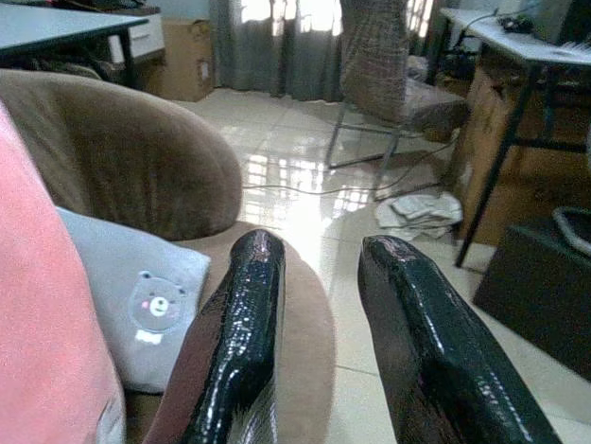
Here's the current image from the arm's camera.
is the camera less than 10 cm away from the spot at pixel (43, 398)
No
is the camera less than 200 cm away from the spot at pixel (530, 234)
Yes
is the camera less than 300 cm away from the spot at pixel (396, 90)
Yes
